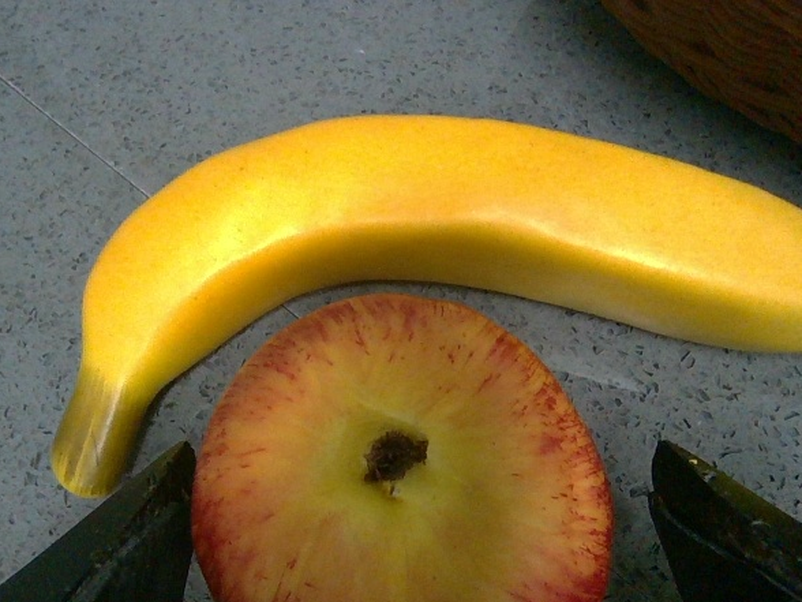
Query: From the gripper's fingertips, which is farther away: the apple or the banana?
Result: the banana
Query: Comparing the gripper with the brown wicker basket seen at (737, 48), is the gripper the one farther to the right? (Y/N)
Result: N
Query: Relative to the camera, is the apple closer or farther than the brown wicker basket seen at (737, 48)?
Result: closer
Query: For moving the brown wicker basket seen at (737, 48) to the apple, state the direction in the image: up or down.
Result: down
